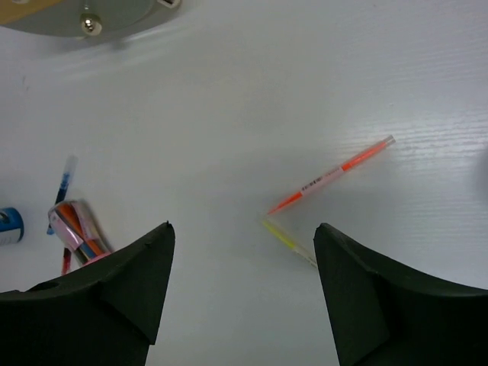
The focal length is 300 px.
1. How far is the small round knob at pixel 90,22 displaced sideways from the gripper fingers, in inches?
Left 6.8 inches.
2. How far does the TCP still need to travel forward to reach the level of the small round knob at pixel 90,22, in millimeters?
275 millimeters.
